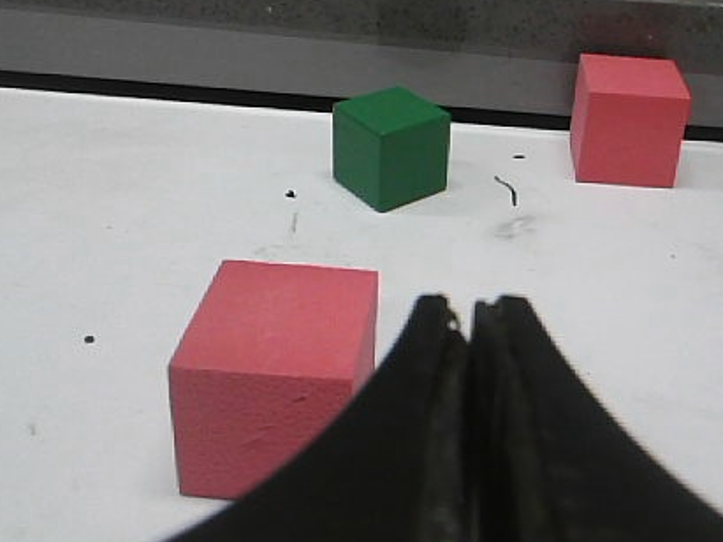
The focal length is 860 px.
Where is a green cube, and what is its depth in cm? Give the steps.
Location: (387, 134)
Edges: (391, 88), (391, 208)
Size in pixels = 208 - 88 = 120 px
Physical size ≈ 6.9 cm
Distance = focal length · physical size / size in pixels = 860 · 6.9 / 120 = 49.5 cm
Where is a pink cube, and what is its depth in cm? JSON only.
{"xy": [275, 351], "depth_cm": 28.0}
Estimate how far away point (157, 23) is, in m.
0.562
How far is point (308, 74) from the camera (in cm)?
57.9
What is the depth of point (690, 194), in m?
0.520
